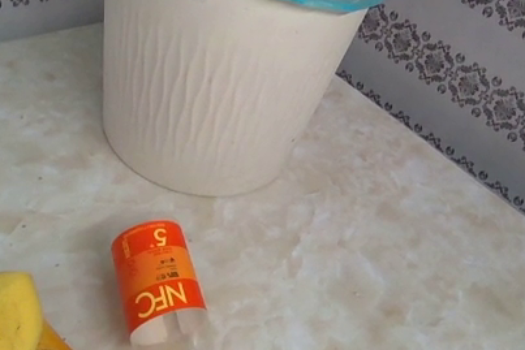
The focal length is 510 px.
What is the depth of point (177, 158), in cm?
48.6
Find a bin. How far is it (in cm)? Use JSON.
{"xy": [237, 5], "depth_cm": 37.0}
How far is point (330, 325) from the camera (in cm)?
45.3
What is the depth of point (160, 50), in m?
0.413
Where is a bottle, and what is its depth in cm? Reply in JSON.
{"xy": [164, 309], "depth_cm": 36.0}
